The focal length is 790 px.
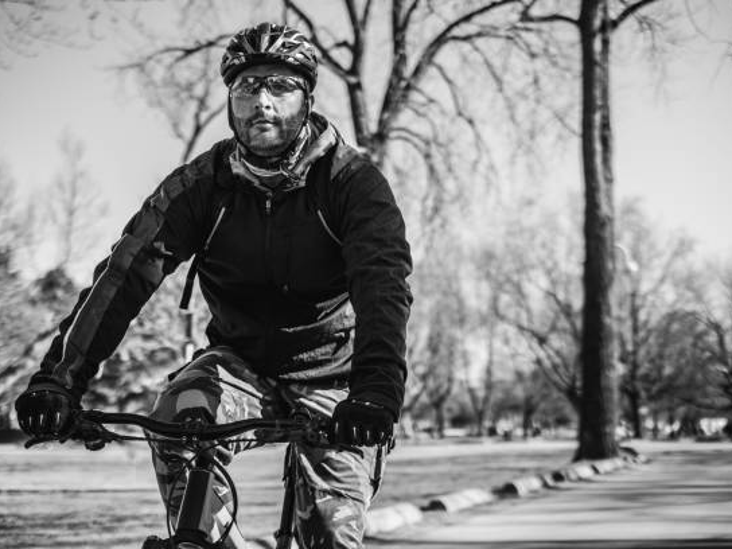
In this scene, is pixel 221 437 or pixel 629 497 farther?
pixel 629 497

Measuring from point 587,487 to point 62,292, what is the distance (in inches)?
535

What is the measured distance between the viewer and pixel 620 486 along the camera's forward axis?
10118 mm

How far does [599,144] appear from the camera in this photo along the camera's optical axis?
15975 millimetres

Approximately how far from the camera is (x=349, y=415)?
80.2 inches

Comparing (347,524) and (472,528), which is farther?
(472,528)

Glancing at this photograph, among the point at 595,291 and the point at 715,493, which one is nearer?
the point at 715,493

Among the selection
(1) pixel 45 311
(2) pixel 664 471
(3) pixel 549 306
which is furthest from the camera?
(3) pixel 549 306

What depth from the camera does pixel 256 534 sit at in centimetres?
664

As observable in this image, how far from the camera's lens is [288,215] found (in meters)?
2.73

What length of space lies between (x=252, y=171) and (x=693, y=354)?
39.3m

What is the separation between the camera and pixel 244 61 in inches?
110

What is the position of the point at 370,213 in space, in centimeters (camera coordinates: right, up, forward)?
(2, 20, 257)

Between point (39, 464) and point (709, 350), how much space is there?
1975 cm

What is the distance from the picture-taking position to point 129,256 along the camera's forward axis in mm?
2633

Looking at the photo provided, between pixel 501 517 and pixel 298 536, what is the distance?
5501 mm

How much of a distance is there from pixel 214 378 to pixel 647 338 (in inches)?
1812

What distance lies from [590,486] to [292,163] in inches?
360

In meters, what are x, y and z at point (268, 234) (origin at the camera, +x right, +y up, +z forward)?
(-0.34, 0.14, 2.72)

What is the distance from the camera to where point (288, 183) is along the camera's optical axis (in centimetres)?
275

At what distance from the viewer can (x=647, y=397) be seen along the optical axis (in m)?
51.0

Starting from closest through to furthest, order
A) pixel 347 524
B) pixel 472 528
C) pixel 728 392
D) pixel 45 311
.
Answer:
pixel 347 524 → pixel 472 528 → pixel 728 392 → pixel 45 311

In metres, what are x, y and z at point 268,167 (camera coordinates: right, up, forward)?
(-0.34, 0.38, 2.76)
